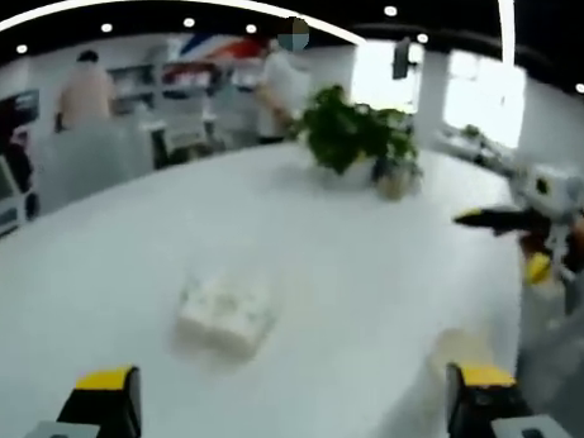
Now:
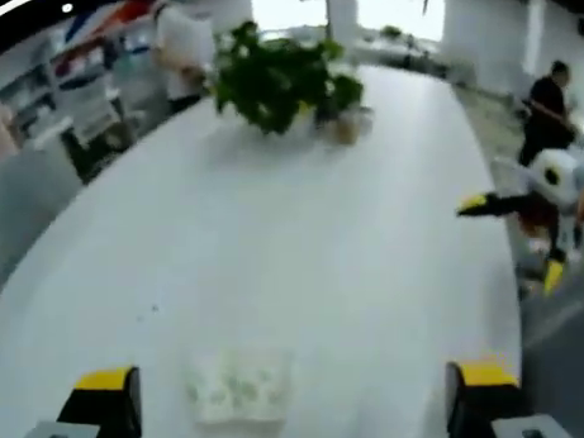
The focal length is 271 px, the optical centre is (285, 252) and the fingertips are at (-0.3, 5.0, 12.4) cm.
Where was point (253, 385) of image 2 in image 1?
[237, 298]
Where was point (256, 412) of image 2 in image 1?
[233, 324]
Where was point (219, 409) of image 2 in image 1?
[201, 309]
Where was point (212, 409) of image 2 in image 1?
[196, 306]
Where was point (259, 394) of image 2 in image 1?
[238, 308]
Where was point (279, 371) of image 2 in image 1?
[265, 299]
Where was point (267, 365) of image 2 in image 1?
[256, 292]
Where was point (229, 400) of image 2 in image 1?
[212, 309]
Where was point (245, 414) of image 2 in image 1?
[222, 323]
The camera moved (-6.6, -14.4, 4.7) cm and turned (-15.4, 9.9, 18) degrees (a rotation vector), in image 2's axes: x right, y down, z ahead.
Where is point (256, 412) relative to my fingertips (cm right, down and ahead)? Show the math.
Match in image 1: (233, 324)
Lens distortion: too large to triangulate
Depth by eye ~ 25.3 cm
Right of the camera ~ -3.2 cm
Down from the camera ~ 17.1 cm
From the fingertips = (right, down, depth) - fingertips = (-3.2, 17.1, 25.3) - (-0.3, 5.0, 12.4) = (-2.9, 12.1, 12.9) cm
Between the fingers? no
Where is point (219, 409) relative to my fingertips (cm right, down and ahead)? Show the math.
Match in image 1: (201, 309)
Lens distortion: too large to triangulate
Depth by eye ~ 25.5 cm
Right of the camera ~ -7.3 cm
Down from the camera ~ 17.2 cm
From the fingertips = (right, down, depth) - fingertips = (-7.3, 17.2, 25.5) - (-0.3, 5.0, 12.4) = (-7.0, 12.2, 13.1) cm
Between the fingers? no
